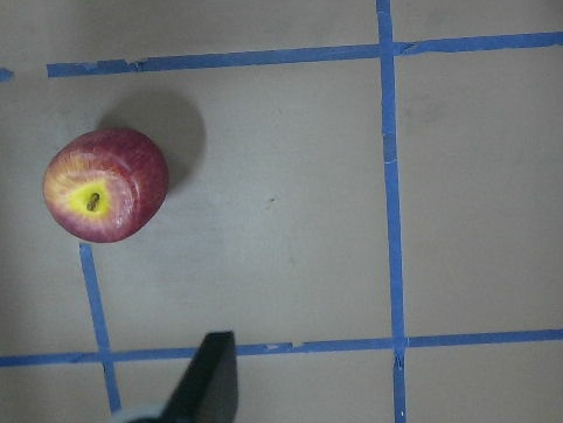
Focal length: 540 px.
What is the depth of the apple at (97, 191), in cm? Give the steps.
Real size ≈ 7.9 cm
Edge pixels: (63, 226), (150, 139)
Apparent size = √((150 − 63)² + (226 − 139)²) = 123 px
Distance from the camera = focal length × real size / apparent size = 540 × 7.9 / 123 = 34.7 cm
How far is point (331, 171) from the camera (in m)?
0.41
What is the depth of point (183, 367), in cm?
45.8
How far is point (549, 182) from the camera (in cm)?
41.6
